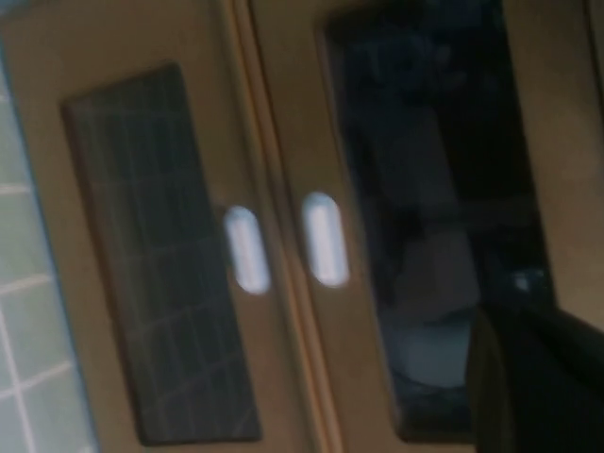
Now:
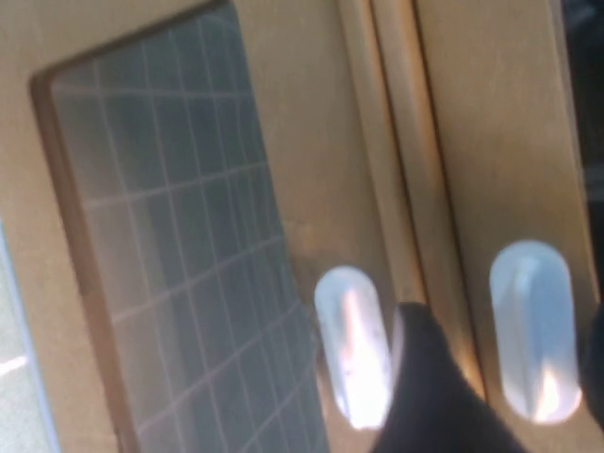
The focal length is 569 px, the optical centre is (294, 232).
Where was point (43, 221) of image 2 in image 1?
[67, 184]
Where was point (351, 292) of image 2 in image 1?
[245, 217]
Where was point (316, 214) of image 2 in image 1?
[228, 177]
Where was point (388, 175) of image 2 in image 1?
[263, 156]
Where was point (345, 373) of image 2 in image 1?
[241, 259]
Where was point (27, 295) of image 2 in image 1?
[53, 230]
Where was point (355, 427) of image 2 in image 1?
[246, 289]
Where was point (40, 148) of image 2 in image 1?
[67, 140]
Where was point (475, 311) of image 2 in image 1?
[304, 225]
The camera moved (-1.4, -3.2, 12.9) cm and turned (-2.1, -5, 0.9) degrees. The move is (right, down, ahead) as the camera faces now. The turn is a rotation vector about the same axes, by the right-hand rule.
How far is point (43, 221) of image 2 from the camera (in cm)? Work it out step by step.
In image 1: (67, 184)
Lens distortion: small
Corrected for the turn = (67, 184) rotated by (2.1, 5, -0.9) degrees = (121, 168)
Shift in x = 121 - 43 = 78 px
Pixels from centre = 121 - 294 = -173 px
Depth = (focal length × move right - pixels from centre × move ahead) / shift = (569 × (-1.4) - (-173) × 12.9) / 78 = (-796.6 - (-2231.7)) / 78 = 1435.1 / 78 = 18.4 cm
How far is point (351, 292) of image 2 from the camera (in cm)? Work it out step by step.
In image 1: (245, 217)
Lens distortion: small
Corrected for the turn = (245, 217) rotated by (2.1, 5, -0.9) degrees = (294, 197)
Shift in y = 197 - 292 = -95 px
Pixels from centre = 197 - 232 = -35 px
Depth = (focal length × move down - pixels from centre × move ahead) / shift = (569 × (-3.2) - (-35) × 12.9) / (-95) = (-1820.8 - (-451.5)) / (-95) = -1369.3 / (-95) = 14.4 cm
